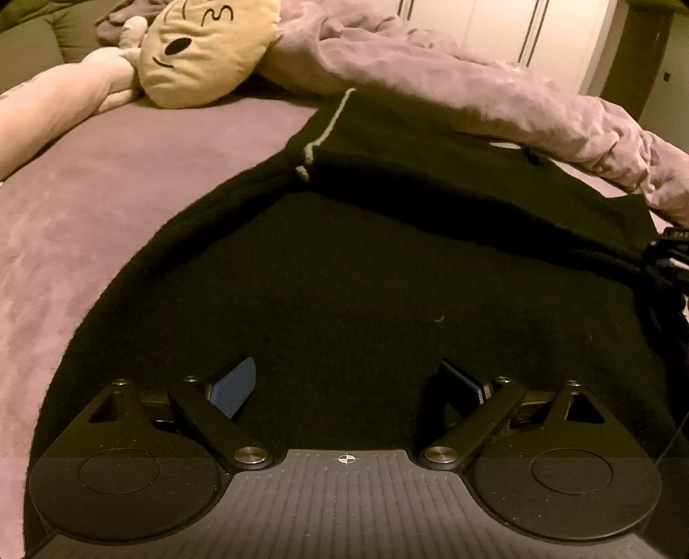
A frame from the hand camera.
Estimate the distance from the camera to the surface at (198,217). The surface at (198,217) sits about 0.175 meters away.
the depth at the surface at (484,60)? Estimated at 0.659 meters.
How far does the surface at (548,134) lie from the point of view of this shot? Somewhere near 0.433 meters.
If I'm looking through this camera, how far away is the surface at (362,25)? Depth: 0.621 meters.
How much is the distance from the surface at (198,217) to the surface at (484,60)? I'd say 0.884 meters.
Which has the larger depth value, the surface at (228,47) or the surface at (333,397)? The more distant is the surface at (228,47).
The surface at (506,96) closer than 0.2 meters to the lens? True or false? False.
Distance of the surface at (228,47) relative to the surface at (362,25)? I'd say 0.467 meters.
